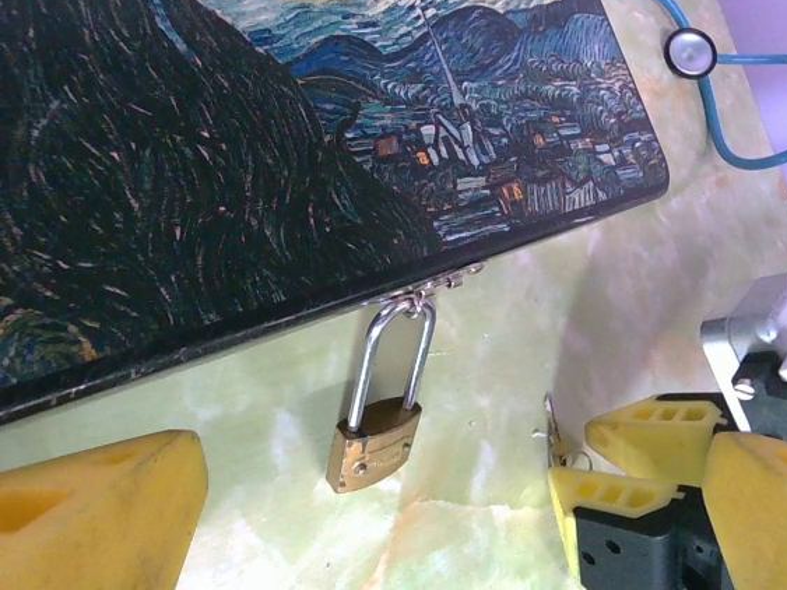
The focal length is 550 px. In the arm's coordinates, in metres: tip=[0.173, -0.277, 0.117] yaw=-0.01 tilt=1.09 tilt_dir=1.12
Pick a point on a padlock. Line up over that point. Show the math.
Padlock: pixel (375, 434)
Spot straight below the gripper: (239, 452)
Gap right in the picture ≈ 0.032 m
Gap up in the picture ≈ 0.006 m
Picture right, in the arm's axes = (cos(yaw), sin(yaw)) = (cos(-0.01), sin(-0.01)) = (1.000, -0.010)
Picture up, in the arm's axes = (-sin(yaw), cos(yaw)) = (0.010, 1.000)
Move = gap right × picture right + gap up × picture up = 0.032 × (1.000, -0.010) + 0.006 × (0.010, 1.000) = (0.032, 0.006) m
Target = tip + move = (0.173, -0.277) + (0.032, 0.006) = (0.205, -0.271) m
Length of the move = √(0.032² + 0.006²) = 0.033 m
Lined up before the move (within 0.02 m)? 0.033 ≥ 0.02, so no
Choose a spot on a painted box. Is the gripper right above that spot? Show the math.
Painted box: pixel (280, 101)
Spot straight below the gripper: (239, 452)
Gap right in the picture ≈ -0.035 m (as if seen from straight overhead; perspective puts the point's pixel right of the landing spot)
Gap up in the picture ≈ 0.063 m
Picture right, in the arm's axes = (cos(yaw), sin(yaw)) = (cos(-0.01), sin(-0.01)) = (1.000, -0.010)
Picture up, in the arm's axes = (-sin(yaw), cos(yaw)) = (0.010, 1.000)
Move = gap right × picture right + gap up × picture up = -0.035 × (1.000, -0.010) + 0.063 × (0.010, 1.000) = (-0.034, 0.063) m
Target = tip + move = (0.173, -0.277) + (-0.034, 0.063) = (0.139, -0.214) m
Length of the move = √((-0.034)² + 0.063²) = 0.072 m
Lined up (within 0.02 m)? 0.072 ≥ 0.02, so no
